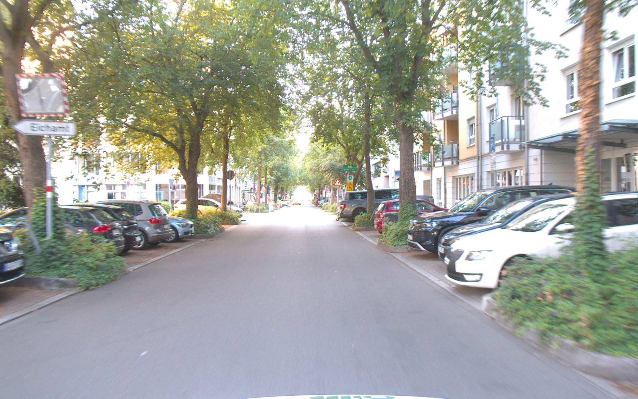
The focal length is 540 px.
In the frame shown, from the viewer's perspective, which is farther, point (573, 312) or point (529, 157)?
point (529, 157)

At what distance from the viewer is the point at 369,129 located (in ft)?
83.5

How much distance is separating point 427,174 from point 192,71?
965 inches

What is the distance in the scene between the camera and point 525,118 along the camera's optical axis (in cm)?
2177

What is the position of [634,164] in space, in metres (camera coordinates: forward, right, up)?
(20.89, 12.08, 1.16)

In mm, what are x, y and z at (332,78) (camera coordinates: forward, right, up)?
(26800, 390, 5607)

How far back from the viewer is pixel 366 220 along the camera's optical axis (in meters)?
27.0

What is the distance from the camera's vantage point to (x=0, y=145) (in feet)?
71.6

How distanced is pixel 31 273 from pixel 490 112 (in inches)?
902

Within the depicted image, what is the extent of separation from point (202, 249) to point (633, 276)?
1389cm

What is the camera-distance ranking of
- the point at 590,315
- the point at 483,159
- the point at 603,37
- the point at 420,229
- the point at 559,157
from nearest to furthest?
the point at 590,315, the point at 603,37, the point at 420,229, the point at 559,157, the point at 483,159

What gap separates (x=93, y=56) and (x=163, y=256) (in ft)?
18.0

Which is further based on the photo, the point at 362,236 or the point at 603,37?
the point at 362,236

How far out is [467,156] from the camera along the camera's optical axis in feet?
99.7

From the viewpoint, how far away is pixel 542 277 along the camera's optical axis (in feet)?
22.1

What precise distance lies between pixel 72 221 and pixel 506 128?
1724 cm

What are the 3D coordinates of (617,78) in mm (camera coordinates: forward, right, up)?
(16292, 8910, 3392)

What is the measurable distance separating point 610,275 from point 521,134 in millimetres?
17017

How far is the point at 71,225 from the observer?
11.8m

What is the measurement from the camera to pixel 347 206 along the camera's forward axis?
31.6 m

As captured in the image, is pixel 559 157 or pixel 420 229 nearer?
pixel 420 229

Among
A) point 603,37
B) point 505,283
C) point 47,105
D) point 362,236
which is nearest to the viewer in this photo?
point 603,37

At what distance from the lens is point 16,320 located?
734 cm
